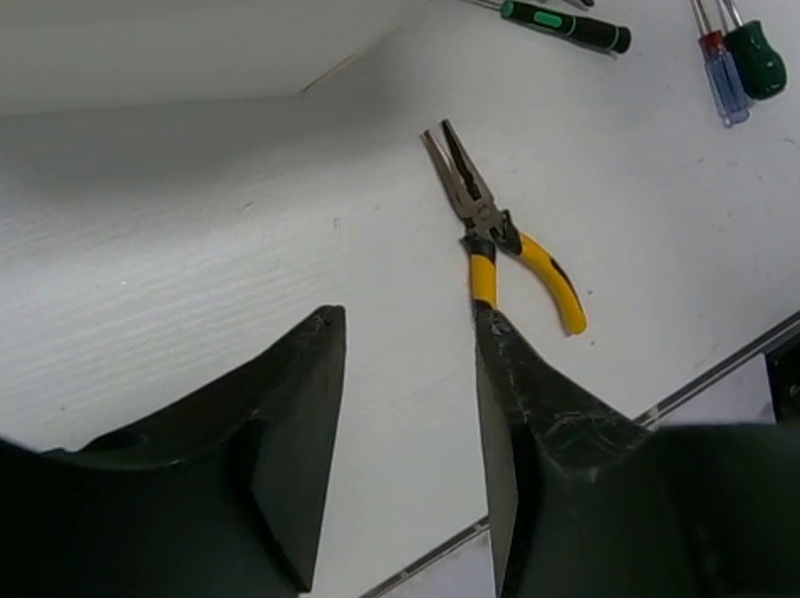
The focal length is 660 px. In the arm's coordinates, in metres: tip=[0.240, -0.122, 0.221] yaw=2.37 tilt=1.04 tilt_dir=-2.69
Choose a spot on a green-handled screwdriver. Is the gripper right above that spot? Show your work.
Green-handled screwdriver: pixel (606, 37)
Where the gripper would land: (214, 303)
Gap right in the image ≈ 0.246 m
Gap up in the image ≈ 0.177 m
Image right, in the arm's axes = (cos(yaw), sin(yaw)) = (cos(2.37), sin(2.37)) = (-0.717, 0.697)
Image up, in the arm's axes = (-sin(yaw), cos(yaw)) = (-0.697, -0.717)
Move = gap right × image right + gap up × image up = 0.246 × (-0.717, 0.697) + 0.177 × (-0.697, -0.717) = (-0.300, 0.045) m
Target = tip + move = (0.240, -0.122) + (-0.300, 0.045) = (-0.060, -0.077) m
Length of the move = √((-0.300)² + 0.045²) = 0.303 m
Lined up (within 0.02 m)? 0.303 ≥ 0.02, so no
